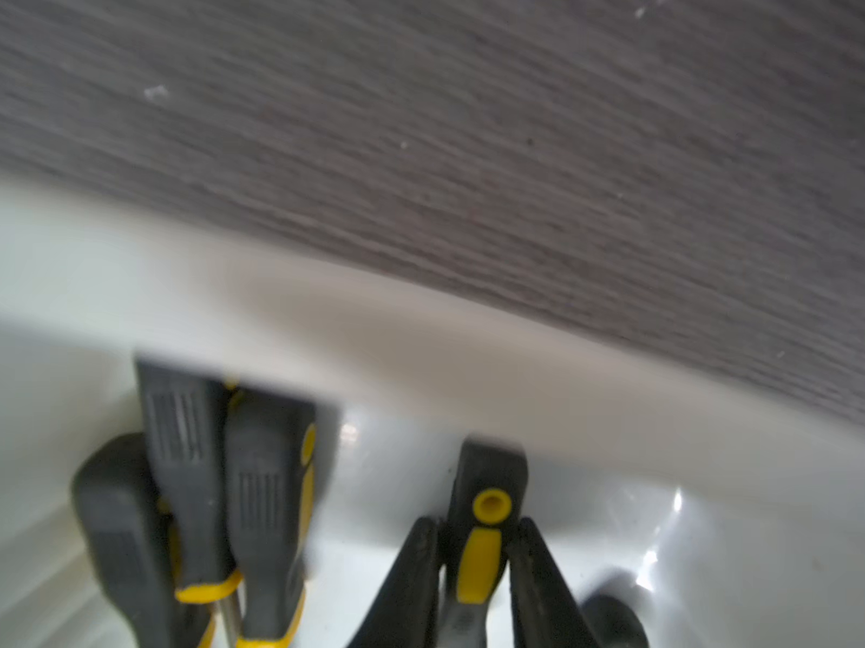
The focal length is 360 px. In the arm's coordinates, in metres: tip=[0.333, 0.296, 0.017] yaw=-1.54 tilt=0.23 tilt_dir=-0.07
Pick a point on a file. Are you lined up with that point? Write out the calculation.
File: at (490, 477)
Where the gripper would land: (483, 534)
Error right in the picture ≈ 0.002 m
Error up in the picture ≈ 0.023 m
Picture right, in the arm's axes = (cos(yaw), sin(yaw)) = (cos(-1.54), sin(-1.54)) = (0.031, -1.000)
Picture up, in the arm's axes = (-sin(yaw), cos(yaw)) = (1.000, 0.031)
Move = error right × picture right + error up × picture up = 0.002 × (0.031, -1.000) + 0.023 × (1.000, 0.031) = (0.023, -0.001) m
Goal = tip + move = (0.333, 0.296) + (0.023, -0.001) = (0.356, 0.295) m
Length of the move = √(0.023² + (-0.001)²) = 0.023 m
Lined up (within 0.02 m)? 0.023 ≥ 0.02, so no
